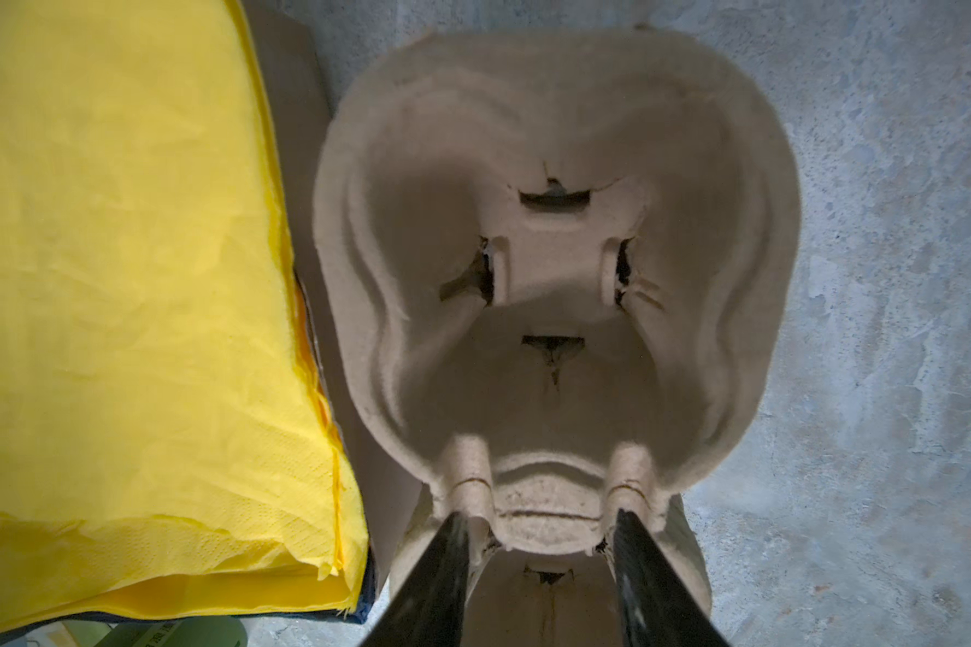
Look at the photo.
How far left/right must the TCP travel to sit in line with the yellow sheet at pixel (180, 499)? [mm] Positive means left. +150
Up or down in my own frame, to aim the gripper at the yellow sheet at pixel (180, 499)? down
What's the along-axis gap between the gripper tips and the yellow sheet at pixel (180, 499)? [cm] 4.3
